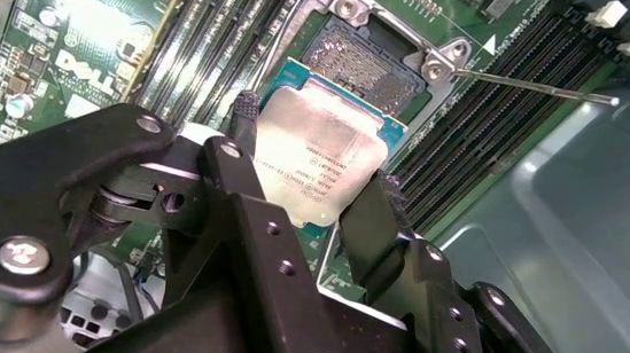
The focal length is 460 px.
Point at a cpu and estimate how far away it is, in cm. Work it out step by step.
Location: (321, 151)
Endpoints: (257, 118), (365, 184)
Apparent size = sqrt((365 - 257)^2 + (184 - 118)^2) = 127 px
True size ≈ 4.2 cm
Depth = focal length * true size / apparent size = 460 * 4.2 / 127 = 15.2 cm
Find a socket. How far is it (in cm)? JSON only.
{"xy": [368, 61], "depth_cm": 19.2}
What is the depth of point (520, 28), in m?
0.185
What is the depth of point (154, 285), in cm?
25.8
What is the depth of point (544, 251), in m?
0.186
